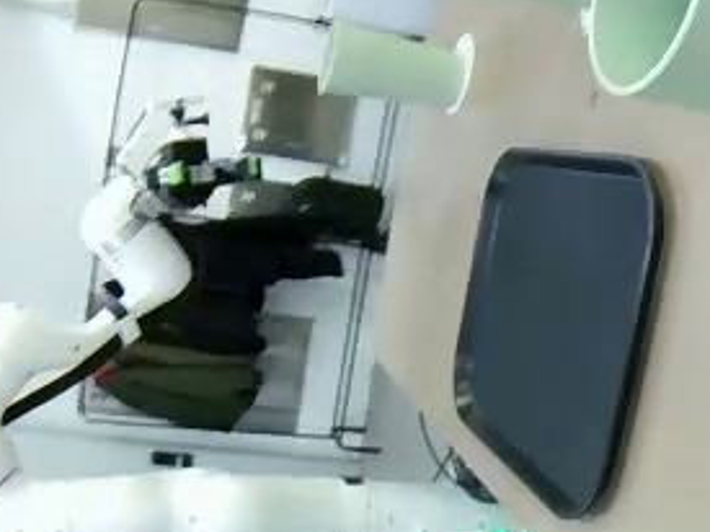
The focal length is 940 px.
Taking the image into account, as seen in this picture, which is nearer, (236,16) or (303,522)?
(303,522)

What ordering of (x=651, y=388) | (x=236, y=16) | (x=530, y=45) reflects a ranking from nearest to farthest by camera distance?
(x=651, y=388), (x=530, y=45), (x=236, y=16)

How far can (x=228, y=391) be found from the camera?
4.33 m

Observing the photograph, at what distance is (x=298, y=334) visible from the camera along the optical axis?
4.65 metres

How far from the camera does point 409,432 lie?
4.21 m

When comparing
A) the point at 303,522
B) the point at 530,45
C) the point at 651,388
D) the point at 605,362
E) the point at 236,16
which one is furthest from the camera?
the point at 236,16

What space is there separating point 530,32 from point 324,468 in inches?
161.56

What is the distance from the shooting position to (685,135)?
0.58 meters

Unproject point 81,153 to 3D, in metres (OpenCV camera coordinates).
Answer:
(-1.303, -0.549, 4.334)

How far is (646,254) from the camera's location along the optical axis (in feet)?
1.93

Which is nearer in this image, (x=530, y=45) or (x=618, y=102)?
(x=618, y=102)

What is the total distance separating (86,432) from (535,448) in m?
4.15

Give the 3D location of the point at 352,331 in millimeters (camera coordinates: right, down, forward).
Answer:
(-15, 327, 4698)

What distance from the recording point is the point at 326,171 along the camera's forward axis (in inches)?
181.14

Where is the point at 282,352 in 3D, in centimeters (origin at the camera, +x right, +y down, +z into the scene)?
(-36.2, 42.3, 465.0)

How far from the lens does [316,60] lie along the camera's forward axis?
4500 mm

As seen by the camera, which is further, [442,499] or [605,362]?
[442,499]

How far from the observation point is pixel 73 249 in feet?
14.45

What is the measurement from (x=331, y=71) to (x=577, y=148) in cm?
38.1

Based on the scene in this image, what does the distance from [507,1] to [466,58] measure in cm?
12.6

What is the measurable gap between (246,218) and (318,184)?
37.4 cm

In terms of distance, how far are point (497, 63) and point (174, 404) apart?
3641 mm

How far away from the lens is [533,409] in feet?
2.49
